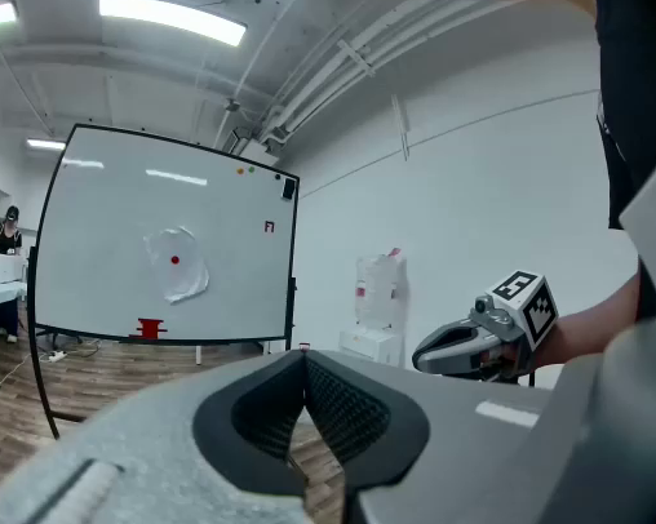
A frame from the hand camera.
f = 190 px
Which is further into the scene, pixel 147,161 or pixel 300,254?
pixel 300,254
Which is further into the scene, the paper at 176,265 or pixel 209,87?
pixel 209,87
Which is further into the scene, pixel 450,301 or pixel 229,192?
pixel 450,301
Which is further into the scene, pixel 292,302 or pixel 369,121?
pixel 369,121
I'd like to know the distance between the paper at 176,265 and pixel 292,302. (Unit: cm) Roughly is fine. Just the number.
60
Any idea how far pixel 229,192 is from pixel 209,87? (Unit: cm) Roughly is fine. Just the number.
234
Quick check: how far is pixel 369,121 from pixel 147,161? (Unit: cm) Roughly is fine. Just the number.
185
